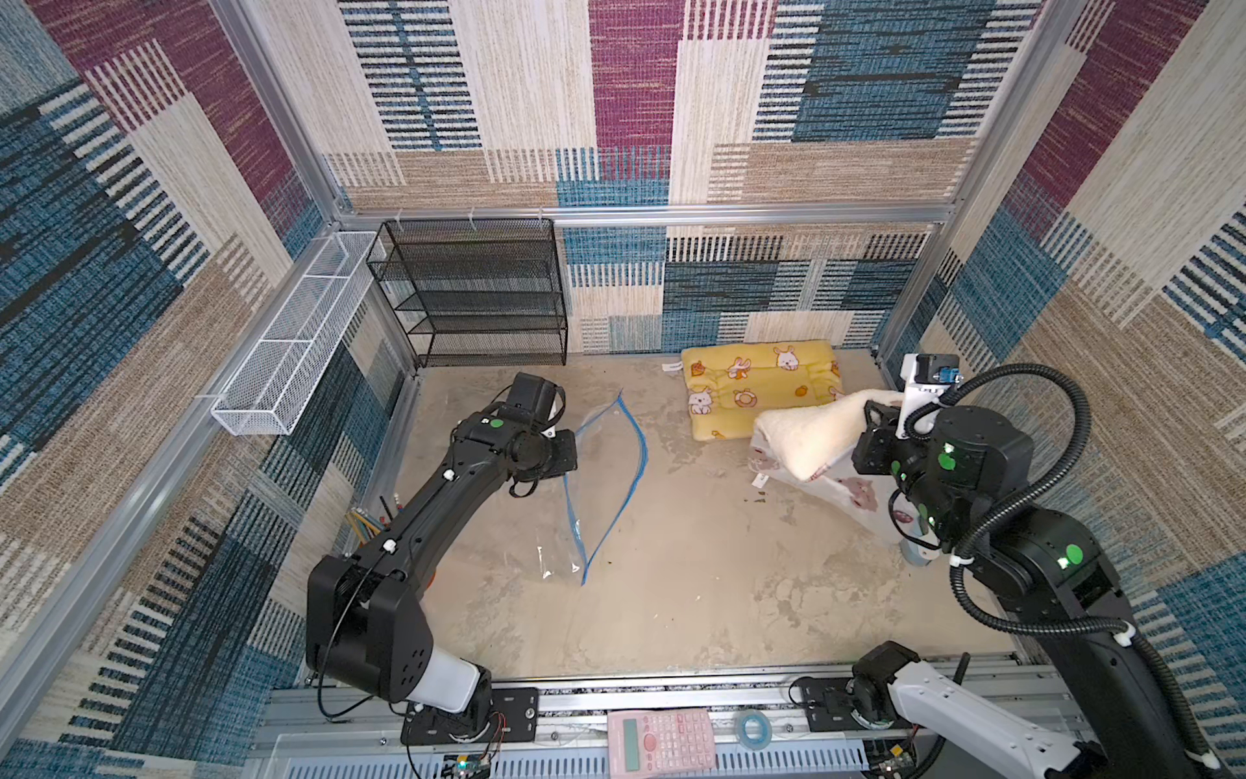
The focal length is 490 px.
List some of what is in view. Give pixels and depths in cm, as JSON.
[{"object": "pink calculator", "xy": [640, 742], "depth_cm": 71.5}, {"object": "black wire mesh shelf", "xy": [467, 293], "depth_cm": 110.8}, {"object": "white wire mesh basket", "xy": [273, 389], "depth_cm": 71.8}]
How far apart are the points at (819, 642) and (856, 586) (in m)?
0.127
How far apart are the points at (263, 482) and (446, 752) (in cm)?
49.3
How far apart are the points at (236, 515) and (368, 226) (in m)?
0.554
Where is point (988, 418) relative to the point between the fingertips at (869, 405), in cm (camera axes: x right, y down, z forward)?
0.5, 1.1, -20.0
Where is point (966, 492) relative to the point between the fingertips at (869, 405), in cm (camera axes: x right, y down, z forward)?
-1.2, 7.5, -19.8
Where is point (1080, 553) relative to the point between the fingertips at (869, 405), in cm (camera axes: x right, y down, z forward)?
5.5, 11.8, -23.3
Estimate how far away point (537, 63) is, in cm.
76.0
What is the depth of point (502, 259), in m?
1.051
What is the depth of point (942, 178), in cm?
92.4
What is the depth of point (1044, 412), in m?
0.784
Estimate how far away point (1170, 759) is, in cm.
36.6
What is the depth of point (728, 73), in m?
0.780
